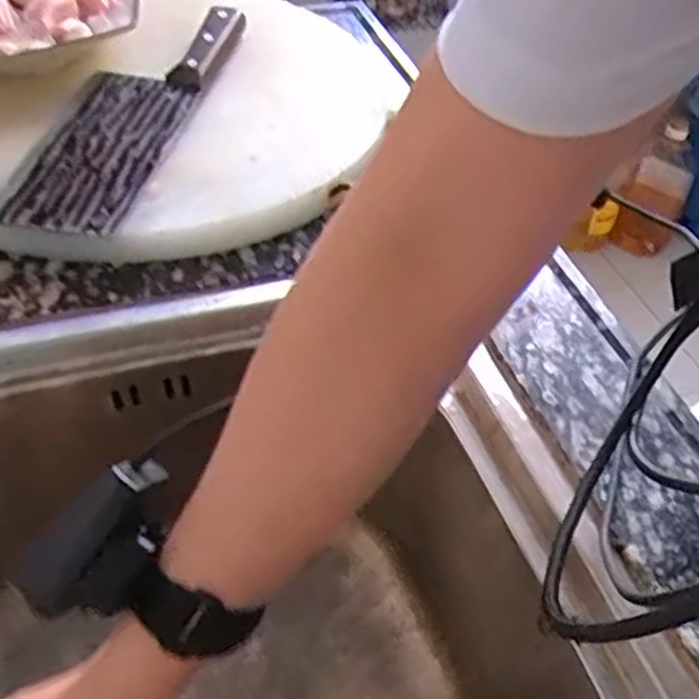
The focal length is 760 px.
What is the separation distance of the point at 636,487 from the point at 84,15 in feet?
1.752

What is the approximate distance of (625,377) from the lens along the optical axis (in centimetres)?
43.1

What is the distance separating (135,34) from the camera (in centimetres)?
58.8

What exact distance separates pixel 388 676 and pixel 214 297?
0.272 metres

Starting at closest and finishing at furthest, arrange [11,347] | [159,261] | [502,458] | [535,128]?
1. [535,128]
2. [502,458]
3. [11,347]
4. [159,261]

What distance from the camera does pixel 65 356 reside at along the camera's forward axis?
453 millimetres

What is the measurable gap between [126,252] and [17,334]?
0.262 feet

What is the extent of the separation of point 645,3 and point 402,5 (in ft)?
4.423

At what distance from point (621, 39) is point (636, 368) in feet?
0.806

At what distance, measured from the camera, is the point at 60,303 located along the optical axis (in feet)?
1.527

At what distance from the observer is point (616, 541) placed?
0.354 m

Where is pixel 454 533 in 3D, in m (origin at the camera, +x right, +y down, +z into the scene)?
(0.072, 0.125, 0.506)

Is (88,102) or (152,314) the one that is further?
(88,102)

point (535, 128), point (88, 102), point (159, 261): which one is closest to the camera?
point (535, 128)

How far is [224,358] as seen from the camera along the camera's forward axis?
1.568ft

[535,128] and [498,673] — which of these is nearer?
[535,128]

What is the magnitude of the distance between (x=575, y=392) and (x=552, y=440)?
0.038 m

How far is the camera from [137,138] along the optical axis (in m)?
0.544

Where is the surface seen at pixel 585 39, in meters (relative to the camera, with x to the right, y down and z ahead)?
(0.068, -0.088, 0.223)

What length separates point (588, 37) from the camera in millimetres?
222

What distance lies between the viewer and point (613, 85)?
0.232 meters

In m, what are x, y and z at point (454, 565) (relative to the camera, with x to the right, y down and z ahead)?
(0.071, 0.147, 0.502)
